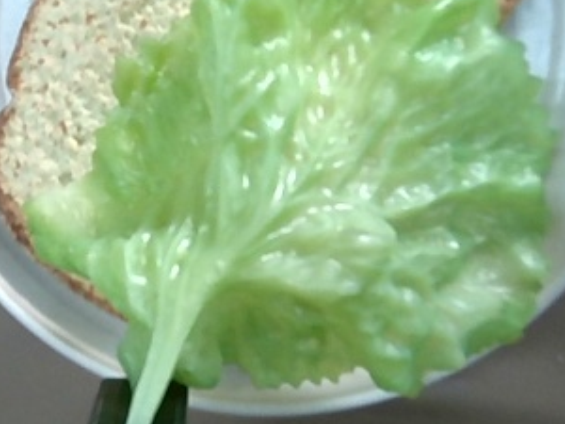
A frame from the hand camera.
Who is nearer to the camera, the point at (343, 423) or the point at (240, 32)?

point at (240, 32)

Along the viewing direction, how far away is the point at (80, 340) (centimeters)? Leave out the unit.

19.6

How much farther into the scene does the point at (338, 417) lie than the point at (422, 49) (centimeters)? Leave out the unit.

7.9

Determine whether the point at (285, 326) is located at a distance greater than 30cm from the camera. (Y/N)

N.

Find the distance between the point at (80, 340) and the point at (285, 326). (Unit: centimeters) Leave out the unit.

8.1

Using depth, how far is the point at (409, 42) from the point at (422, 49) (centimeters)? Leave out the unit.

0.3

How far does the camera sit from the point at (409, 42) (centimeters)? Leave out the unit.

13.6

